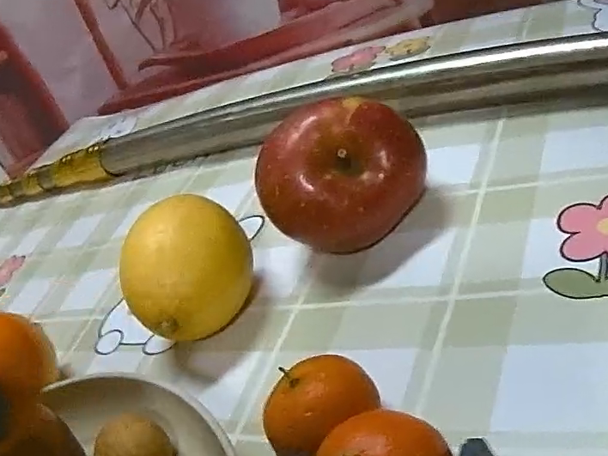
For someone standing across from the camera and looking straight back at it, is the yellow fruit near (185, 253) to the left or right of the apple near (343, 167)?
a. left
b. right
b. right
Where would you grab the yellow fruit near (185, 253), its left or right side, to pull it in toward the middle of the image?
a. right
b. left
a. right
